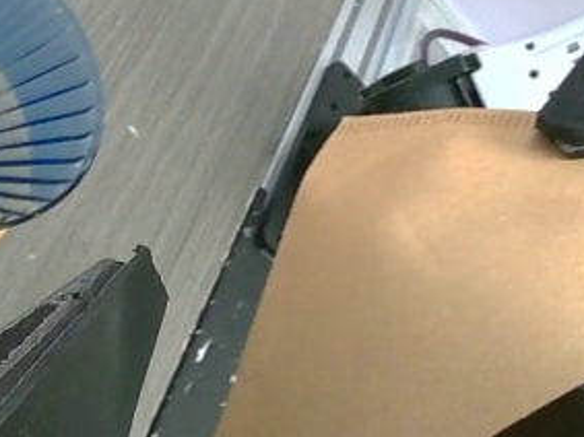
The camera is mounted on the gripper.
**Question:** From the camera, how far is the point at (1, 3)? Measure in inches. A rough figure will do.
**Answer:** The point at (1, 3) sits about 10 inches away.

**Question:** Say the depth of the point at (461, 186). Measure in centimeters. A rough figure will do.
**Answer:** It's roughly 15 centimeters from the lens.

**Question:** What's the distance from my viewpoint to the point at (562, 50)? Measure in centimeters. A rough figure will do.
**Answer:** 50 centimeters or so.

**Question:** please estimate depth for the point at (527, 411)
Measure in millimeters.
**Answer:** Its depth is about 108 millimeters.

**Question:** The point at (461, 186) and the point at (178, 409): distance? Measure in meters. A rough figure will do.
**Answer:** My estimate is 0.36 meters.

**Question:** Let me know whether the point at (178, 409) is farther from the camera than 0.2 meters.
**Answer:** Yes.

